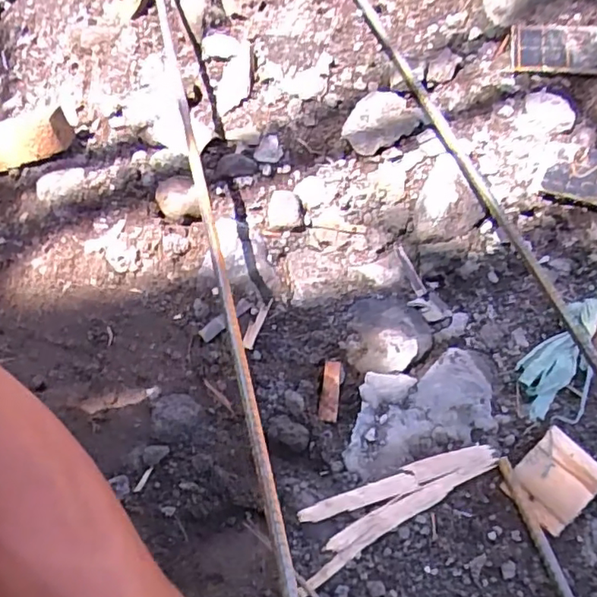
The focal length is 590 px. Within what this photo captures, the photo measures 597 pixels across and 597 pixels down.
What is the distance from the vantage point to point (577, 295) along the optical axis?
561mm

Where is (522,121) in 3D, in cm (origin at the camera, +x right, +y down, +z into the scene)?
(24.5, -19.3, 64.1)

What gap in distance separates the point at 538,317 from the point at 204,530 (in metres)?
0.359

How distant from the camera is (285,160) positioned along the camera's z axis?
648 mm

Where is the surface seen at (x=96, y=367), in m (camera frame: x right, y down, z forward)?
(-0.187, 0.064, 0.544)

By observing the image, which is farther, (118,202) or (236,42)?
(236,42)

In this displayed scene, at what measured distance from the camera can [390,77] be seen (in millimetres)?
679

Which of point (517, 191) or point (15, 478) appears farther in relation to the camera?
point (517, 191)

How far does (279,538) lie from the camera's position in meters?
0.366

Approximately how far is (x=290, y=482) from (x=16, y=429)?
0.897ft

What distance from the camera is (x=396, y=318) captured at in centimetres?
54.2

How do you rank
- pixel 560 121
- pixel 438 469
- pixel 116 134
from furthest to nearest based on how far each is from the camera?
pixel 116 134, pixel 560 121, pixel 438 469

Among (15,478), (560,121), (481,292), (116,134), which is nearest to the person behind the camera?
(15,478)

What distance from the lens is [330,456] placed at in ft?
1.651

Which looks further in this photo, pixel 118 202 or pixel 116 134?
pixel 116 134

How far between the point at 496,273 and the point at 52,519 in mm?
458

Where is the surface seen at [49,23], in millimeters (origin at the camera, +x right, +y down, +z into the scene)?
(-377, -416, 887)

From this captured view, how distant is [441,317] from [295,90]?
334 mm

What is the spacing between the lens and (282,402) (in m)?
0.527

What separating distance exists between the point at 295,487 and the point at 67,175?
435 mm

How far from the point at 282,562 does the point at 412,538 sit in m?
0.149

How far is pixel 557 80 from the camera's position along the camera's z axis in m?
0.655

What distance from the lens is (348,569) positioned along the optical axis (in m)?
0.453
